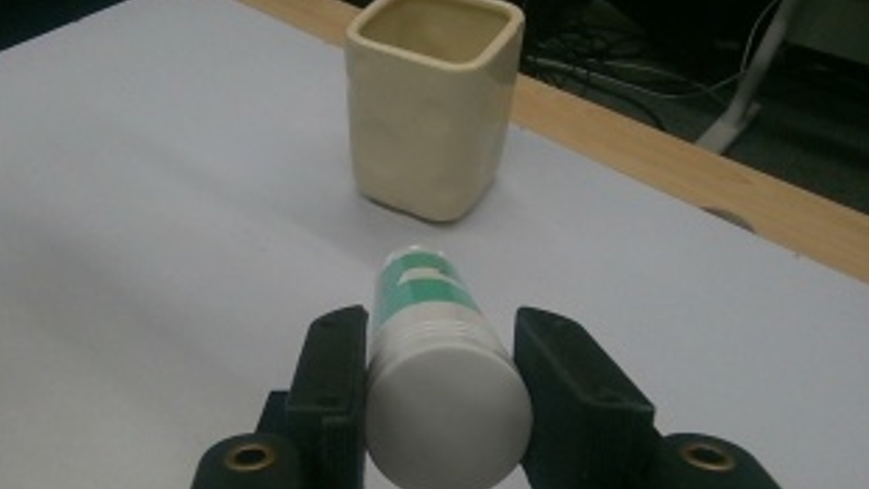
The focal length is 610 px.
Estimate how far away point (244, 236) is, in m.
0.38
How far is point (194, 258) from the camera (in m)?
0.36
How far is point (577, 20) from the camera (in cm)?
200.3
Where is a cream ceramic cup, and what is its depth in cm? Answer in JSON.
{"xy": [434, 37], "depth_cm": 36.4}
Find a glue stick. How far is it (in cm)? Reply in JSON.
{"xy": [445, 395], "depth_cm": 8.7}
